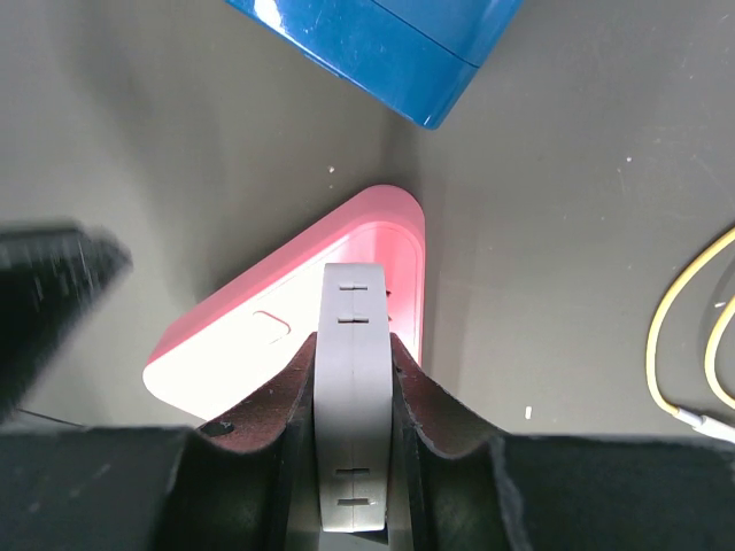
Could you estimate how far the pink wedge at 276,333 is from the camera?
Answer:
6.6 inches
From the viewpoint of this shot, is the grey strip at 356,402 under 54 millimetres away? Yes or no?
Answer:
no
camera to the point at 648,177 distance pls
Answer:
5.6 inches
